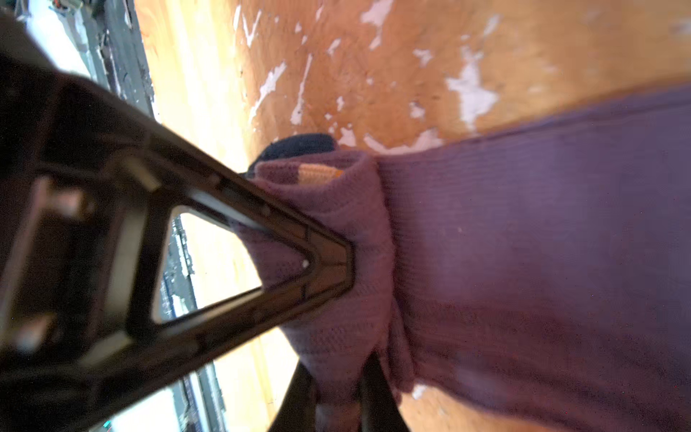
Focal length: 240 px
1. I'm trying to aim at the mustard cuff — tell me the sideways and up/down shift.
A. left 0.6 centimeters, then down 6.1 centimeters
B. left 0.6 centimeters, then up 6.1 centimeters
B
2. How much does the wrist need to advance for the fingertips to be even with the mustard cuff?
A. 2.9 centimeters
B. 1.5 centimeters
B
